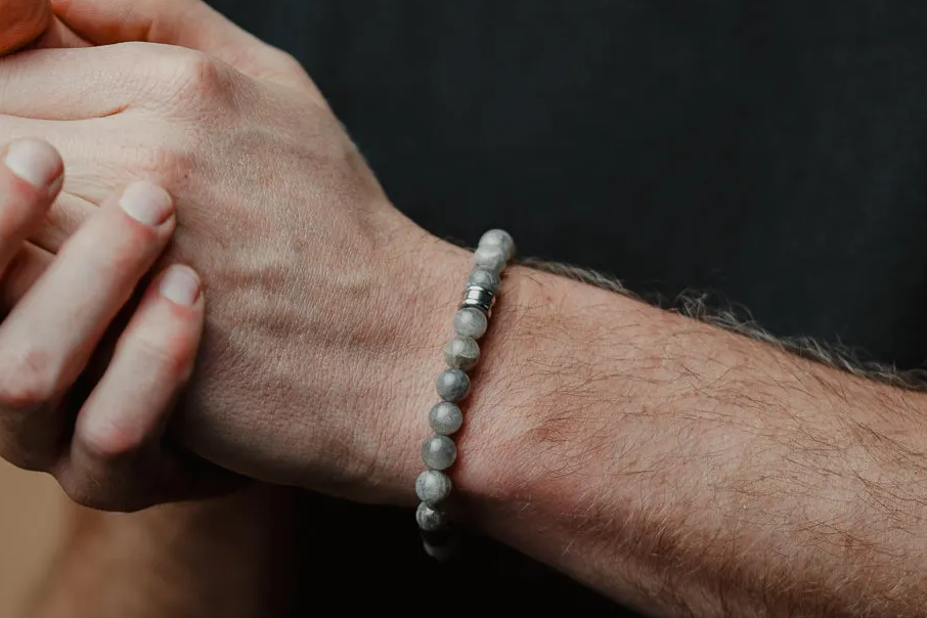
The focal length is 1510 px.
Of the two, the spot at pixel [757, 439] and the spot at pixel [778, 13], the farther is the spot at pixel [778, 13].
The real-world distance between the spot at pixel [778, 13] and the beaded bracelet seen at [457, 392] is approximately 18 centimetres.
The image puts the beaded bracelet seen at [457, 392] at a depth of 33 centimetres.
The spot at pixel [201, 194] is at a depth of 32 centimetres.
